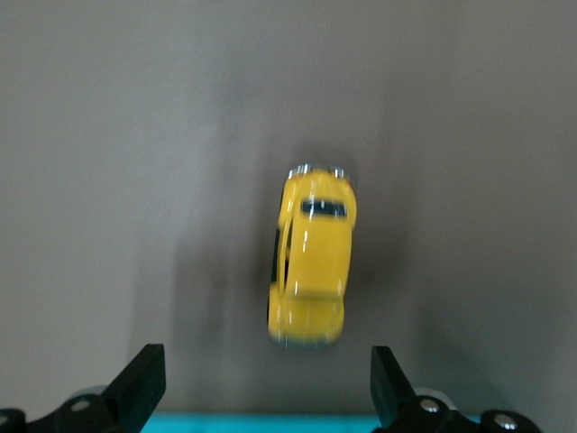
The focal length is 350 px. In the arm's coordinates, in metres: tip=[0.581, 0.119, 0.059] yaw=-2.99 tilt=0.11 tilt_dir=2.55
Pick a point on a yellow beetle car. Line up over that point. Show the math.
Yellow beetle car: pixel (317, 216)
Going straight down, the gripper lands at: (268, 328)
Error right in the picture ≈ 0.026 m
Error up in the picture ≈ 0.061 m
Picture right, in the arm's axes = (cos(yaw), sin(yaw)) = (cos(-2.99), sin(-2.99)) = (-0.989, -0.151)
Picture up, in the arm's axes = (-sin(yaw), cos(yaw)) = (0.151, -0.989)
Move = error right × picture right + error up × picture up = 0.026 × (-0.989, -0.151) + 0.061 × (0.151, -0.989) = (-0.017, -0.064) m
Goal = tip + move = (0.581, 0.119) + (-0.017, -0.064) = (0.564, 0.055) m
Length of the move = √((-0.017)² + (-0.064)²) = 0.066 m
Already lined up (within 0.02 m)? 0.066 ≥ 0.02, so no
